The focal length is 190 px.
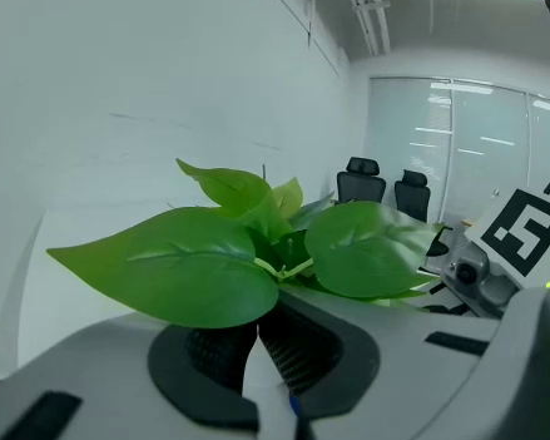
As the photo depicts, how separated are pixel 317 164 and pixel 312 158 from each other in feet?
0.421

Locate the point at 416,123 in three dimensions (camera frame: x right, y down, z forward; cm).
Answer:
(161.6, -101.4, 172.4)

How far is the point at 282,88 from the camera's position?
1.003 metres

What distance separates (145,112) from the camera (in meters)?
0.480

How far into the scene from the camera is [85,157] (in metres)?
0.375

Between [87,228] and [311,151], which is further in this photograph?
[311,151]

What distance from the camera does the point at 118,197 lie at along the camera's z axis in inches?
19.38

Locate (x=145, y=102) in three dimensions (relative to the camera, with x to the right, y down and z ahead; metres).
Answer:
(-0.426, -0.388, 0.467)

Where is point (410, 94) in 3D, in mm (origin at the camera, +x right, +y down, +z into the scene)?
(1585, -1349, 1660)

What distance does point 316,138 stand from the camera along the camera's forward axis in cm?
150.3

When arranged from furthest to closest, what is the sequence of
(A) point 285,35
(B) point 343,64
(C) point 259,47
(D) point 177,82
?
1. (B) point 343,64
2. (A) point 285,35
3. (C) point 259,47
4. (D) point 177,82

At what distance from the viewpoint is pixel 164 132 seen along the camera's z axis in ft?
1.827

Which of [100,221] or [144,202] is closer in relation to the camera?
[100,221]

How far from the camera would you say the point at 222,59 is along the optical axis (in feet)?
2.074

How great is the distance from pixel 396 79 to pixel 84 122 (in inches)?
107.91

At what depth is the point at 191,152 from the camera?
0.670 metres

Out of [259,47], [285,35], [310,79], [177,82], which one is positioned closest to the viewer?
[177,82]

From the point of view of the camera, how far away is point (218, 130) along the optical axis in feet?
2.438

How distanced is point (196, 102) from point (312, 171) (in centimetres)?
115.6

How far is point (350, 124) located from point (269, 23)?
1.583 m

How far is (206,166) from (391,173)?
2080 millimetres

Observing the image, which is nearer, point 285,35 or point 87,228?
point 87,228

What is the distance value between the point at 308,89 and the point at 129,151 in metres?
1.316
